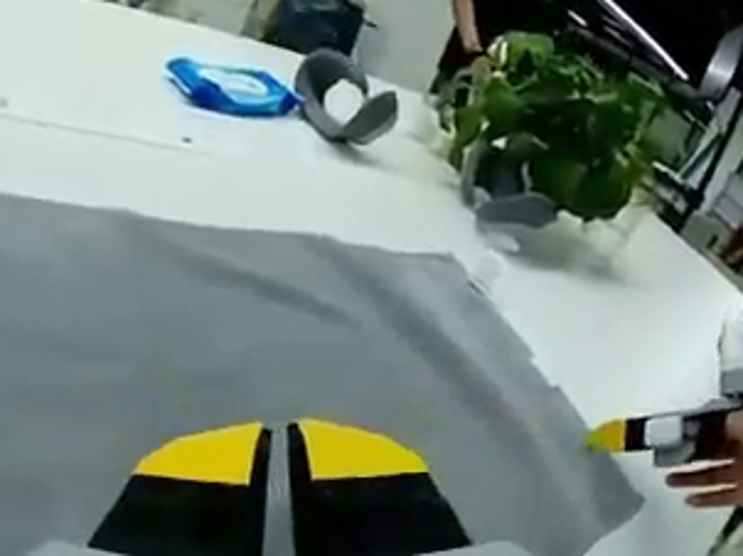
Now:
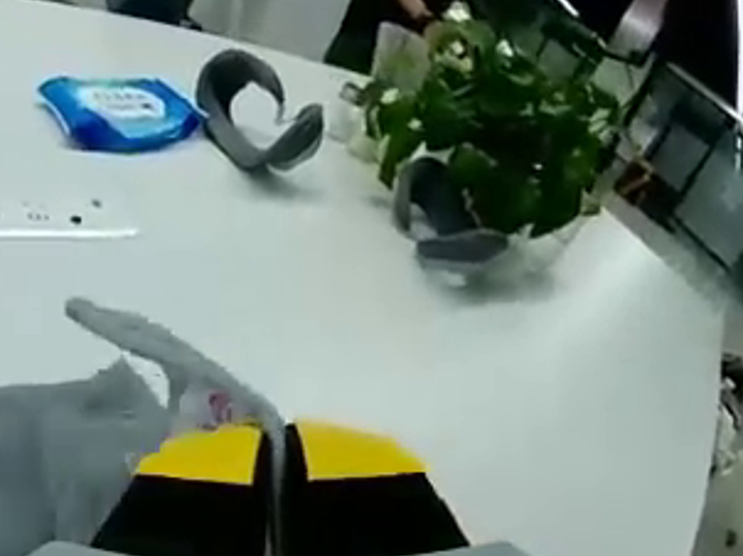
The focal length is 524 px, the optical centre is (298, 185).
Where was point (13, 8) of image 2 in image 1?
[143, 17]
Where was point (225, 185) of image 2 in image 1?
[313, 149]
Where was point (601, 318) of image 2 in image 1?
[661, 312]
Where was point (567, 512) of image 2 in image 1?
[589, 429]
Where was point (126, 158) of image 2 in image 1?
[233, 118]
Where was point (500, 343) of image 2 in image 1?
[546, 296]
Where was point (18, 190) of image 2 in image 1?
[143, 119]
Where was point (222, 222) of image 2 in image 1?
[305, 167]
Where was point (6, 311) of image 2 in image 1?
[123, 175]
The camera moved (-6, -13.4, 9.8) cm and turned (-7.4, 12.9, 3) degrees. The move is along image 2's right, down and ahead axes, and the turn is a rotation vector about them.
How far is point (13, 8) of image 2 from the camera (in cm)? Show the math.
Match in image 1: (143, 17)
Lens distortion: too large to triangulate
Depth by eye ≈ 72.8 cm
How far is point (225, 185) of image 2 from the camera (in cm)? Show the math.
Match in image 1: (313, 149)
Lens distortion: small
Corrected for the turn = (313, 149) rotated by (7.4, -12.9, -3) degrees = (189, 81)
Disparity in y = 81 - 185 = -104 px
Pixels from centre = 81 - 185 = -104 px
Depth = (focal length · move down - pixels from centre · move ahead) / disparity = (524 · (-13.4) - (-104) · 9.8) / (-104) = (-7021.6 - (-1019.2)) / (-104) = -6002.4 / (-104) = 57.7 cm
